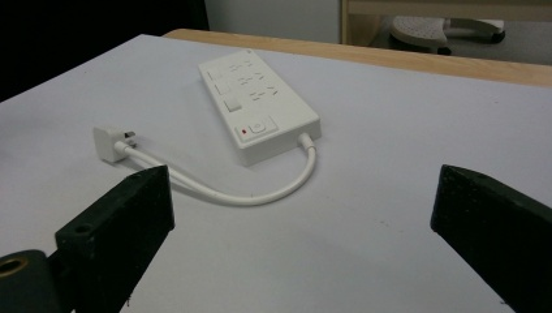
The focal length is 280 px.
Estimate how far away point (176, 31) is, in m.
0.682
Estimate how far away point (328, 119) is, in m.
0.314
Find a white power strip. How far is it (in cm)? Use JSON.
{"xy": [267, 115], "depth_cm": 29.3}
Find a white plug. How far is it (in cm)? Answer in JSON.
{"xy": [108, 134], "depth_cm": 29.3}
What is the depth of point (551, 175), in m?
0.220
